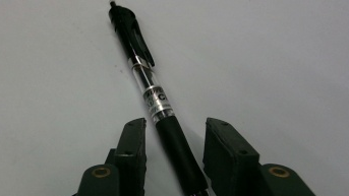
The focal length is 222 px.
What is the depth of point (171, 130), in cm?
11.2
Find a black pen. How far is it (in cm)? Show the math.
Position in the image: (165, 117)
Edge pixels: (151, 119), (172, 110)
Apparent span = √((172 - 151)² + (119 - 110)²) = 23 px
True span ≈ 1.2 cm
Distance = focal length · true span / apparent span = 222 · 1.2 / 23 = 11.6 cm
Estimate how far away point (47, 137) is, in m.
0.116
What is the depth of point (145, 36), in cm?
14.7
